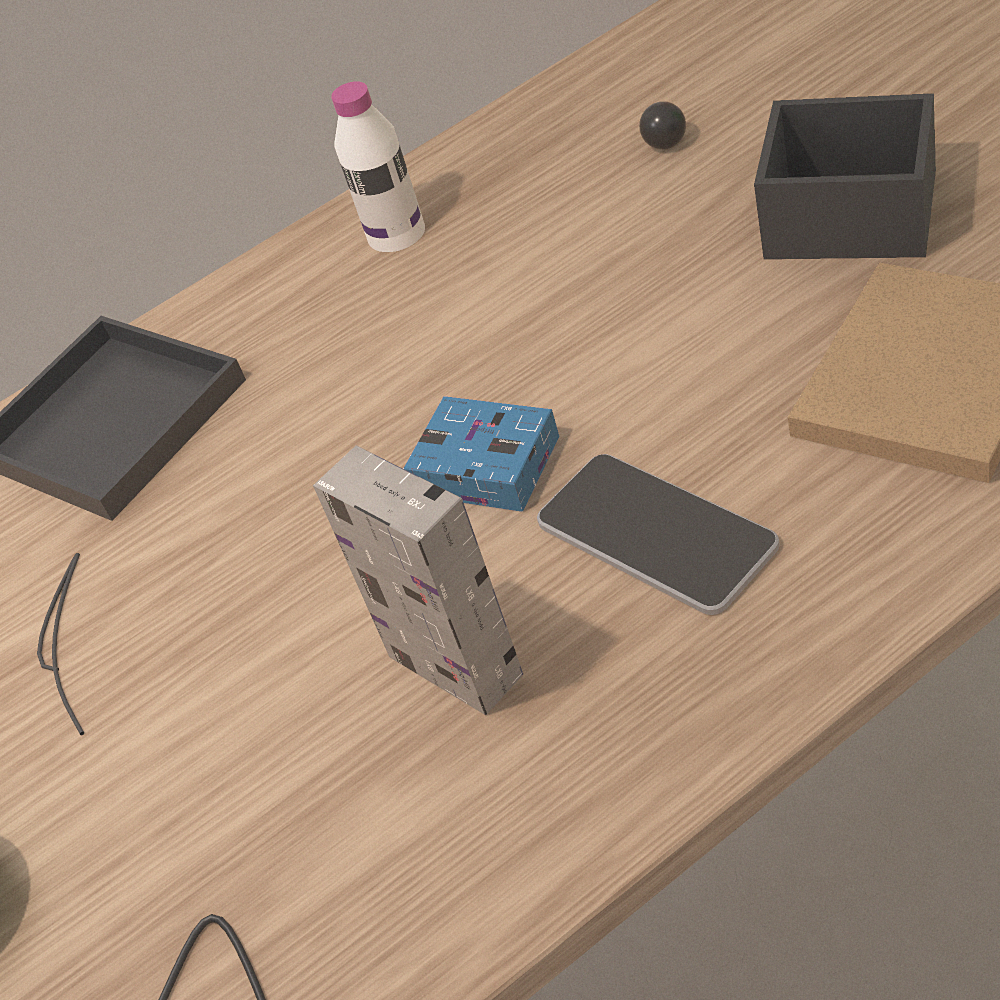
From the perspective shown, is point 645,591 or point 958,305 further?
point 958,305

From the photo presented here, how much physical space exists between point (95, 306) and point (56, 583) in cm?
165.3

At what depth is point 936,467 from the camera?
104.6cm

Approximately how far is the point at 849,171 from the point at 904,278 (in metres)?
0.159

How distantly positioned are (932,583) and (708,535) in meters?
0.146

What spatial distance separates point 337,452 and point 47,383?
0.921ft

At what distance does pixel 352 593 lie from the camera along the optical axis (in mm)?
1090

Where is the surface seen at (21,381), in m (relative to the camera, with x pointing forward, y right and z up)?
(2.625, -0.792, 0.196)

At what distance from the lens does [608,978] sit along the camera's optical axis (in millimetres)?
1682

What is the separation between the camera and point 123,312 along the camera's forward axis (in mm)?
2694

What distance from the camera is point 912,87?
1.342 m

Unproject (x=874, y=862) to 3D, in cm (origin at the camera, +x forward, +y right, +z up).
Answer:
(170.6, 40.3, -39.0)

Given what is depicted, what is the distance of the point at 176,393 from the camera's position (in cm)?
127.6

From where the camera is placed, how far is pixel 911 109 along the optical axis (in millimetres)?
1217

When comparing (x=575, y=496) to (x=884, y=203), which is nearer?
(x=575, y=496)

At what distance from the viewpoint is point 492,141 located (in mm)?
1426

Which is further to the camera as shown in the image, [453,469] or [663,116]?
[663,116]
